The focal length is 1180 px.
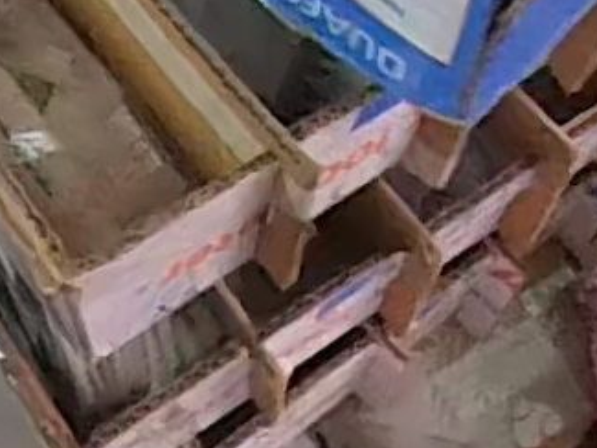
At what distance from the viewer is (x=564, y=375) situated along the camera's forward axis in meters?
0.55

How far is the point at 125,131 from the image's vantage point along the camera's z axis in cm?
38.1

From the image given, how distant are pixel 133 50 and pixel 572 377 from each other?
0.921 feet

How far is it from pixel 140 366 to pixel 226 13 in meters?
0.13

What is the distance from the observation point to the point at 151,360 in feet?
1.36

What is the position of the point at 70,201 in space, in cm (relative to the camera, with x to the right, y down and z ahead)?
(-7.5, -0.8, 38.7)

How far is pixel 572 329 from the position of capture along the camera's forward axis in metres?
0.56

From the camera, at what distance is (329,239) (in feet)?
1.50

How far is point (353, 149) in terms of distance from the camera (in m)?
0.37

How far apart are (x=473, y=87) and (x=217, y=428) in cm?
20.7

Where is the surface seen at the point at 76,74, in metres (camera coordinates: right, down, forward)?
(-0.075, -0.051, 0.395)

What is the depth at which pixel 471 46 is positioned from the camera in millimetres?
290

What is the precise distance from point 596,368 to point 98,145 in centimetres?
27.6

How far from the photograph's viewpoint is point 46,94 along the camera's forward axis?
39.5cm

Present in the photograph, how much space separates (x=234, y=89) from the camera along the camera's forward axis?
33.3 centimetres

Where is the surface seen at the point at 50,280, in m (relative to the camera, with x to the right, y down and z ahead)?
(-0.065, 0.015, 0.310)

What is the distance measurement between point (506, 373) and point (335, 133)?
251mm
